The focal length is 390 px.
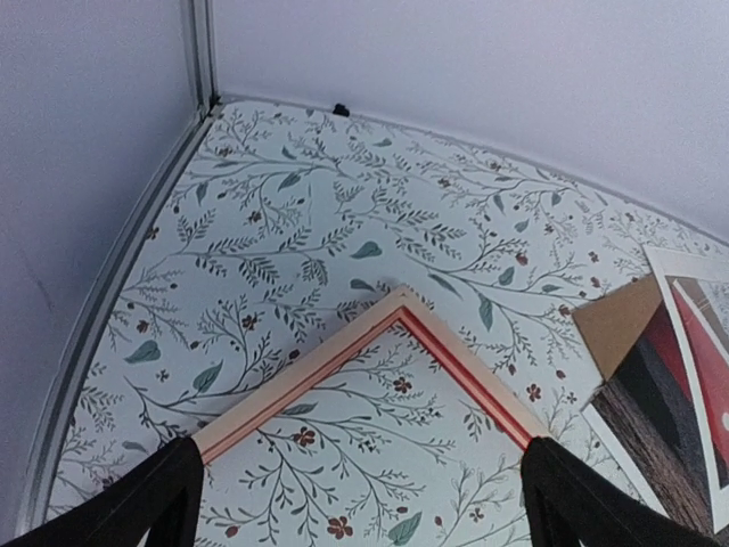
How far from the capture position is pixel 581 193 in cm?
49.1

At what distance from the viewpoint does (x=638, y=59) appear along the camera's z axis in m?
0.355

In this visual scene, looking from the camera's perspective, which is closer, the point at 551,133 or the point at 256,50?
the point at 256,50

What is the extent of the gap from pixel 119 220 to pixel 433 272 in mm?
343

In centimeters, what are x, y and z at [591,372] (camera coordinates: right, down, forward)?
(23.7, 10.7, 34.2)

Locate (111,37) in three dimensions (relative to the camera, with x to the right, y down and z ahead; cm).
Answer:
(-23.4, -21.6, 26.7)

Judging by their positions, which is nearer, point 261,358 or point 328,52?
point 261,358

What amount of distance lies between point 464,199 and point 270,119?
261mm

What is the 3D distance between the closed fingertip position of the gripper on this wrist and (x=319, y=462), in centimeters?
20.0

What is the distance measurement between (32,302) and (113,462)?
0.152 m

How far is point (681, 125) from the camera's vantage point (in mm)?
406

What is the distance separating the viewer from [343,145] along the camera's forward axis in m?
0.453

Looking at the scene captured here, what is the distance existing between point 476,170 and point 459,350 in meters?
0.257

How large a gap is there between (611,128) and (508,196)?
0.202 meters

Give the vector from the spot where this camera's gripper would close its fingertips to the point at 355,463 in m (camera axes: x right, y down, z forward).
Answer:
(-0.004, 0.097, 0.178)

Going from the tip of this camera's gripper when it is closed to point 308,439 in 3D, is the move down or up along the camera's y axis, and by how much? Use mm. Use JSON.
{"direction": "down", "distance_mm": 79}

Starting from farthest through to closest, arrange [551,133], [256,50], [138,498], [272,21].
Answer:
[551,133] > [256,50] > [272,21] > [138,498]

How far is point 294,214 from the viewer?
38.6cm

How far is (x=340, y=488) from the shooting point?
25.9 centimetres

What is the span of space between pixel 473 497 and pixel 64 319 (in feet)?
1.302

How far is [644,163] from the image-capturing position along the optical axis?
1.570 ft

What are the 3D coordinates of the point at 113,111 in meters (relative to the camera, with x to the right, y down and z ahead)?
(-0.248, -0.157, 0.313)

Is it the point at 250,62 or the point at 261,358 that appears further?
the point at 250,62

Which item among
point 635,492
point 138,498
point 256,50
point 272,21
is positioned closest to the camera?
point 138,498

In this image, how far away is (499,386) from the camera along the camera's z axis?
0.990 feet

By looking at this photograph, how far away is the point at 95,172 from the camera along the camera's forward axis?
311 millimetres

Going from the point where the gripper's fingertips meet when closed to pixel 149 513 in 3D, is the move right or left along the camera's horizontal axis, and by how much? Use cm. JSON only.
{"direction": "left", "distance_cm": 4.7}
